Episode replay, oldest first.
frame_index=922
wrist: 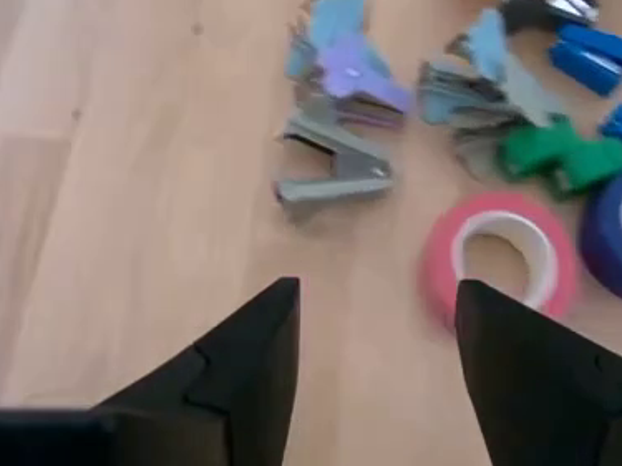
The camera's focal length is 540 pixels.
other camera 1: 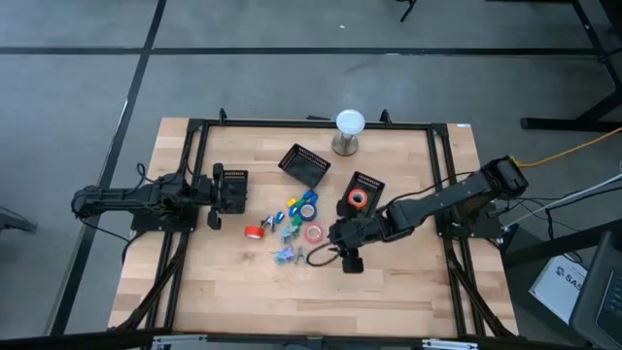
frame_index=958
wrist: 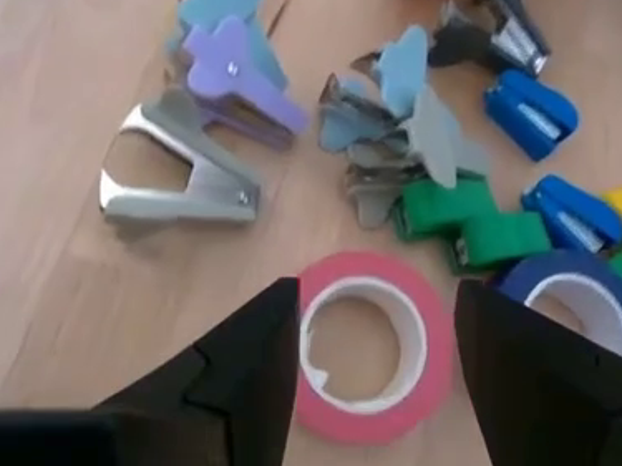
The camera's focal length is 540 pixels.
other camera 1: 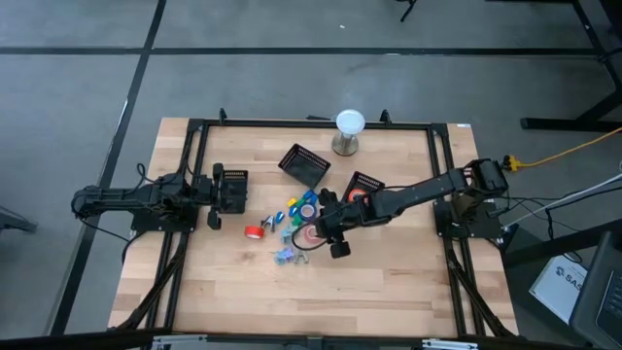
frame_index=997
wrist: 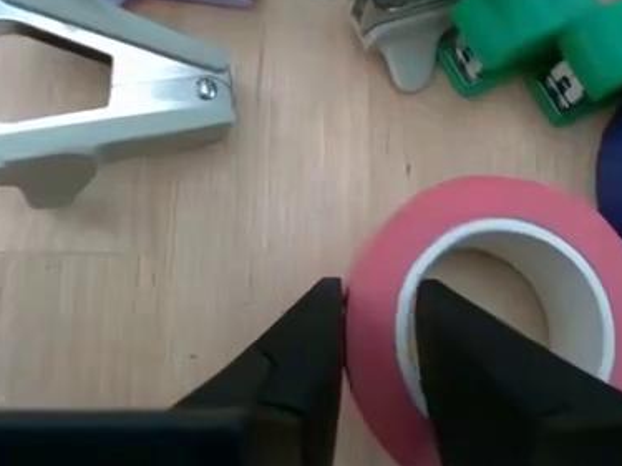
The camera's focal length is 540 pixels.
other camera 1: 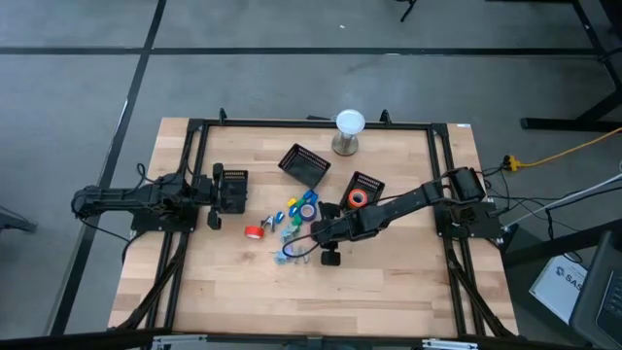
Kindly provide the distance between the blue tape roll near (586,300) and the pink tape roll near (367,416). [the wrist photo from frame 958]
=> ~9.6 cm
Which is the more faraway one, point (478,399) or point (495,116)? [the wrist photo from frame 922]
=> Point (495,116), it's more distant.
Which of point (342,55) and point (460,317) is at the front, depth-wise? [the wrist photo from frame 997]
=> Closer: point (460,317)
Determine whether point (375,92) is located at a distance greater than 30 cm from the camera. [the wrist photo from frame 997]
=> No.
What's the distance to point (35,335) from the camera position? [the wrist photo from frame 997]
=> Somewhere near 12.0 cm.
